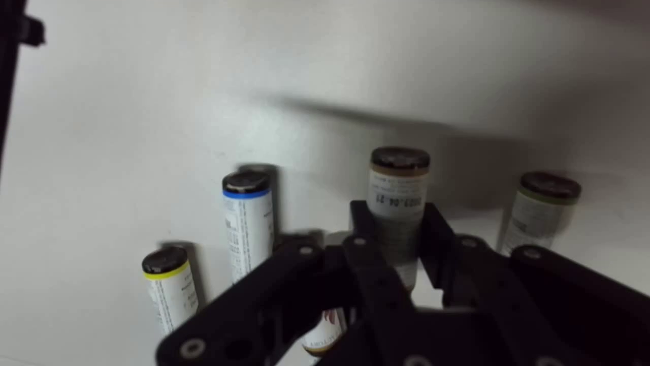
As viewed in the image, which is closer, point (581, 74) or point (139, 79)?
point (581, 74)

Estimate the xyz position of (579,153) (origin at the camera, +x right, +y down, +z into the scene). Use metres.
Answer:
(0.117, -0.014, 0.173)

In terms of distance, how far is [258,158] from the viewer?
0.637 ft

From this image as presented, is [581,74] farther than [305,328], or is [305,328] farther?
[581,74]

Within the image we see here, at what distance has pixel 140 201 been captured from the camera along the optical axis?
21.2 centimetres

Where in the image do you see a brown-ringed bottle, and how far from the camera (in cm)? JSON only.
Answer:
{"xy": [398, 190], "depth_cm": 14.7}

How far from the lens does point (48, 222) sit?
0.225 meters

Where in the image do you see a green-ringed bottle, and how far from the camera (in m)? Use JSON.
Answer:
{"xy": [541, 216], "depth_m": 0.164}

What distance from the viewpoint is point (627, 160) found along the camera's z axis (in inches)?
6.76

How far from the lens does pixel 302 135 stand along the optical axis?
7.36 inches

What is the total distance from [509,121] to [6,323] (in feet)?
1.127

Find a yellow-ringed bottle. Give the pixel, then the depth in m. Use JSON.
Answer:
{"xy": [175, 290], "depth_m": 0.207}

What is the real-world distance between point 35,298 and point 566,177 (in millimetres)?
326

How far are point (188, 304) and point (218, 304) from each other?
13.7 centimetres

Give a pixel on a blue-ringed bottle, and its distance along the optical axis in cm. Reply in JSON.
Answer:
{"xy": [249, 229], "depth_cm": 18.8}

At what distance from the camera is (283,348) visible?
0.358 feet

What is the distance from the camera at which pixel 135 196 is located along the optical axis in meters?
0.211

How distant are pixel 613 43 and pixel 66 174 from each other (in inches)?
10.96

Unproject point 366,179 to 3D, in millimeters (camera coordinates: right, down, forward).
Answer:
(20, -3, 191)

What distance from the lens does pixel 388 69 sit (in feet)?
0.560
